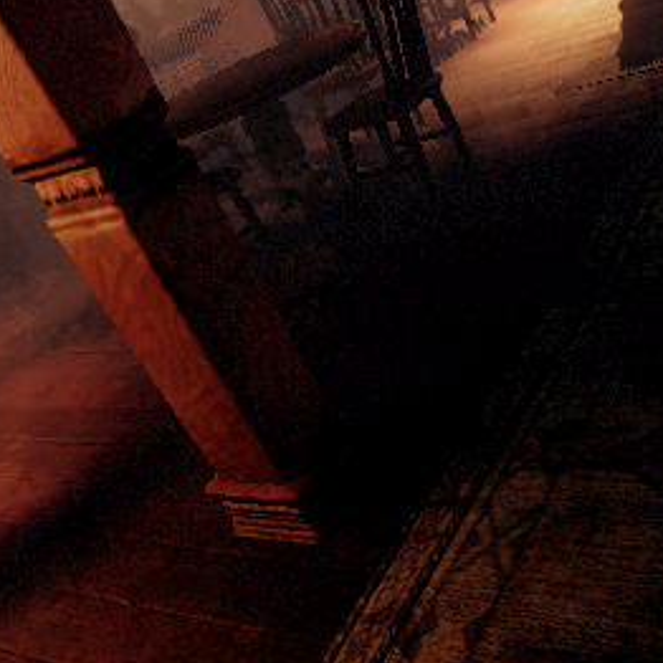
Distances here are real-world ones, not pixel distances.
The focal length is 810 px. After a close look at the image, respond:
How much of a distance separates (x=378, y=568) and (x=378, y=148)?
402 cm

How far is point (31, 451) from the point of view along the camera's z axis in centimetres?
381

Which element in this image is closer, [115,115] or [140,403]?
[115,115]

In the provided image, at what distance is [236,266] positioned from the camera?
7.31ft

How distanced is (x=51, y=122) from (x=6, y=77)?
0.12m

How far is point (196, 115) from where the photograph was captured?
4.41 metres

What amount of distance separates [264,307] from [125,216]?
462 mm

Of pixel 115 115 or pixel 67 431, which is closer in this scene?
pixel 115 115

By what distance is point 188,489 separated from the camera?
9.64ft

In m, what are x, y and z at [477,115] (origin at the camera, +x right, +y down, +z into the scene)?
(0.96, -1.33, 5.41)

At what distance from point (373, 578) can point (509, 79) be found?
178 inches

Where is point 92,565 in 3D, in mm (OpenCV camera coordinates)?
(-803, 816, 2767)

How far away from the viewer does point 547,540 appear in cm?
192

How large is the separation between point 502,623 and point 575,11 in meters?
6.05

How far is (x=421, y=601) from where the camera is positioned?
1.92 metres

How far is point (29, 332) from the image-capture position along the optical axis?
5.40 m

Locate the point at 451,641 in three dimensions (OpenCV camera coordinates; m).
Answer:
(0.28, 0.72, 1.77)

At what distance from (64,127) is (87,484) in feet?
5.88

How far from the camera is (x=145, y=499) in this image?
3.01 metres

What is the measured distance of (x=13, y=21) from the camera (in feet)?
5.98
